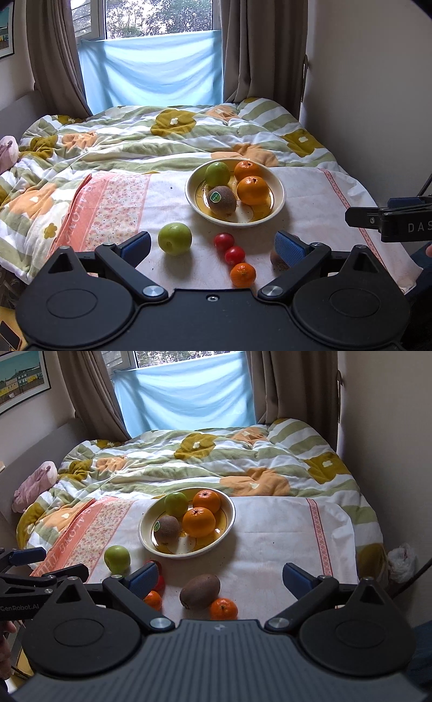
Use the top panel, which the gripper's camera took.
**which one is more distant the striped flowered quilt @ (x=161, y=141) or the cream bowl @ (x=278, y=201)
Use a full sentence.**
Comparing the striped flowered quilt @ (x=161, y=141) with the cream bowl @ (x=278, y=201), the object at greater depth is the striped flowered quilt.

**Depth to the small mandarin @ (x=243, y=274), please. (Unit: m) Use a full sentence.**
Along the camera's viewing axis, the small mandarin @ (x=243, y=274) is 0.262 meters out.

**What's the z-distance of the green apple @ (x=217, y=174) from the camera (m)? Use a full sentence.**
The depth of the green apple @ (x=217, y=174) is 0.409 meters.

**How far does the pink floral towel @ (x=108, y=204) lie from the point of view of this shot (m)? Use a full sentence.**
The distance from the camera to the pink floral towel @ (x=108, y=204) is 0.400 meters.

